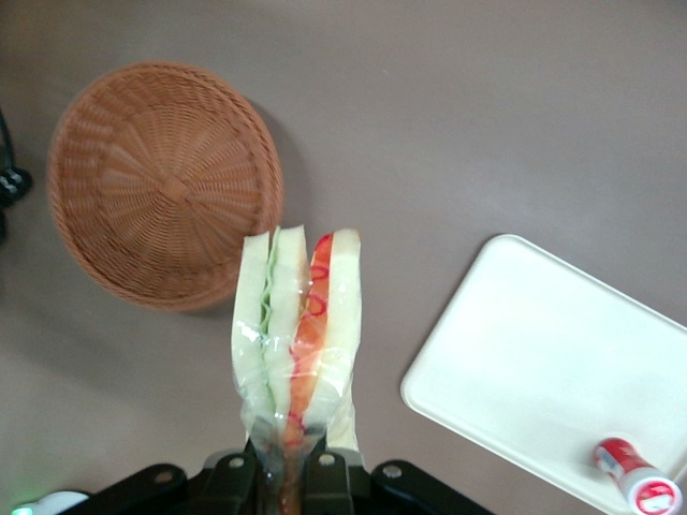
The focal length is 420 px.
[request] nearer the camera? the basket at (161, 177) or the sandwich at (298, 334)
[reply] The sandwich.
